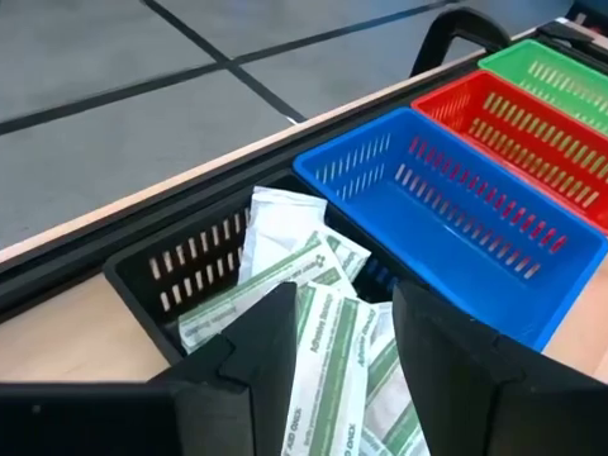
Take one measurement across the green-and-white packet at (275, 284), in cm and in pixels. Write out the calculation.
Physical size: about 8.5 cm
Edge pixels: (180, 318), (338, 263)
Size in pixels = sqrt((338 - 180)^2 + (318 - 263)^2) = 167 px
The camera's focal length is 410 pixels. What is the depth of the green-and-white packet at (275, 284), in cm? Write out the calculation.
Depth = focal length * physical size / size in pixels = 410 * 8.5 / 167 = 20.9 cm
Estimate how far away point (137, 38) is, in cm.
209.8
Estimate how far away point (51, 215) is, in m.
1.306
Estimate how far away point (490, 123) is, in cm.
35.9
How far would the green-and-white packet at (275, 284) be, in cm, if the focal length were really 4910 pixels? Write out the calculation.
Depth = focal length * physical size / size in pixels = 4910 * 8.5 / 167 = 249.9 cm
